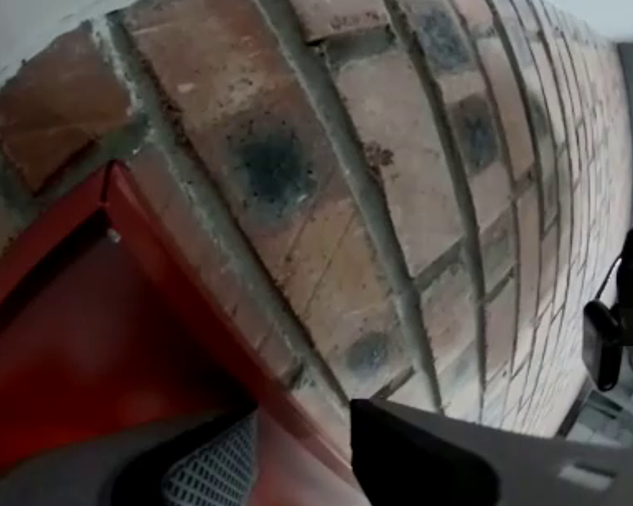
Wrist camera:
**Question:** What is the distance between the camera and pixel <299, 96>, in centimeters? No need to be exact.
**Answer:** 9 centimeters

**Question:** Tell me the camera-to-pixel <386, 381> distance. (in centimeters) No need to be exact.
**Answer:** 14 centimeters

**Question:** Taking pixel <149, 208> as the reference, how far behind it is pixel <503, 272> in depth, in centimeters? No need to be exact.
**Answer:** 10 centimeters

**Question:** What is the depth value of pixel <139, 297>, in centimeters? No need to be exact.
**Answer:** 8 centimeters

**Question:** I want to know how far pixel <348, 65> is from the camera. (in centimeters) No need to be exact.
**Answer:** 10 centimeters

